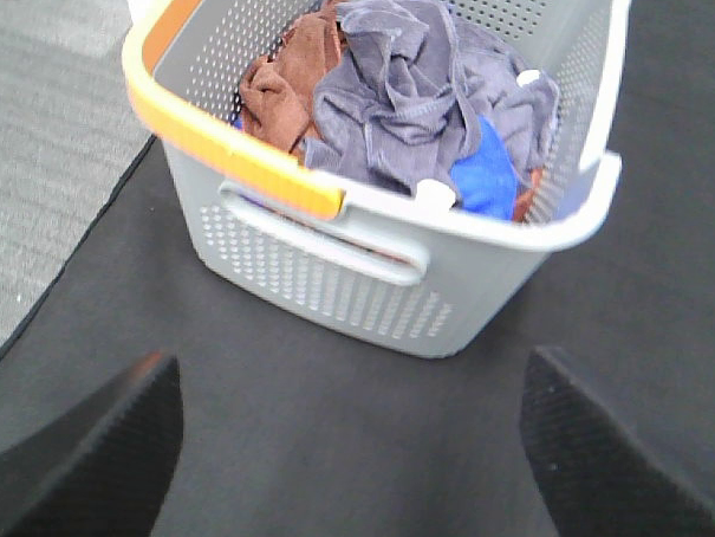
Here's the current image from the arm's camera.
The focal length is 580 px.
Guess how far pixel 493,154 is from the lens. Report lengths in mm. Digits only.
457
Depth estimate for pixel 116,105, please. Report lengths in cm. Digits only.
149.7
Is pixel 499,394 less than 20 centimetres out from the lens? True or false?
False.
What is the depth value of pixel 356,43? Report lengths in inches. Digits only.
17.9
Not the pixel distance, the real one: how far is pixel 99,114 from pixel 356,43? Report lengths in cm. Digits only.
123.4
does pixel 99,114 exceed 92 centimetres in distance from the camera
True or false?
True.
